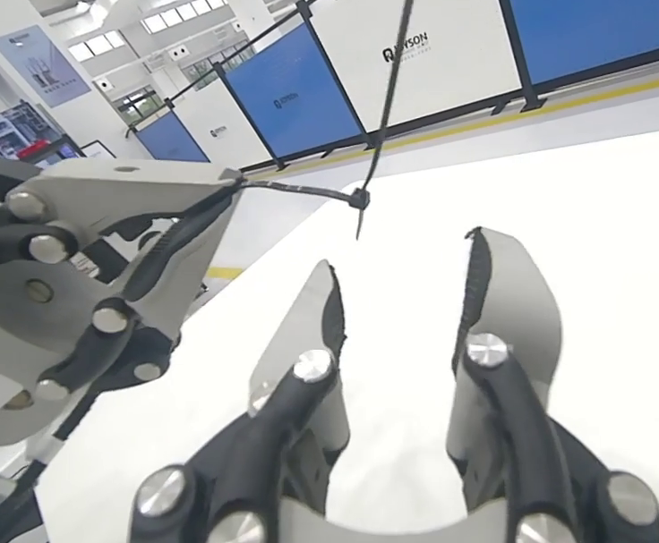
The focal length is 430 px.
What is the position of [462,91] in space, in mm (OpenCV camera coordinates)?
(817, -1074, 2265)

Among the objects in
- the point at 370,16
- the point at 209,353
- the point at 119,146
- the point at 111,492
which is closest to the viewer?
the point at 111,492

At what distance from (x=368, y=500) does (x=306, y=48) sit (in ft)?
9.871

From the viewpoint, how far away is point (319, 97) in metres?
2.972

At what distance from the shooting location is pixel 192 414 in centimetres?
41.0

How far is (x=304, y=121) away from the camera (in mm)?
3230

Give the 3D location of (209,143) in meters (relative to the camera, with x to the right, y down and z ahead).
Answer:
(-1.062, -1.243, 4.128)

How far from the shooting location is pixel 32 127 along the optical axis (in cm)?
414.1

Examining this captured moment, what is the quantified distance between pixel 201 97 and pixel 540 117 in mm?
2919

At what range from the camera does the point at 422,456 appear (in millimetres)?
238

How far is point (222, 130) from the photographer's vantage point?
384.0cm

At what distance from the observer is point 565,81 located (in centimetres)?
187.1

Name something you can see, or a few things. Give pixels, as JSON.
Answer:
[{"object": "black zip tie", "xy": [403, 27]}]

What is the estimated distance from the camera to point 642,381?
193 mm

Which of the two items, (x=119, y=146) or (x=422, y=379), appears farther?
(x=119, y=146)

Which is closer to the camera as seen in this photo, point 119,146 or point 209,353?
point 209,353

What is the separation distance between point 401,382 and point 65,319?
20.3 centimetres

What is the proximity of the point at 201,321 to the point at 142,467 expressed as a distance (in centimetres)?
21.8
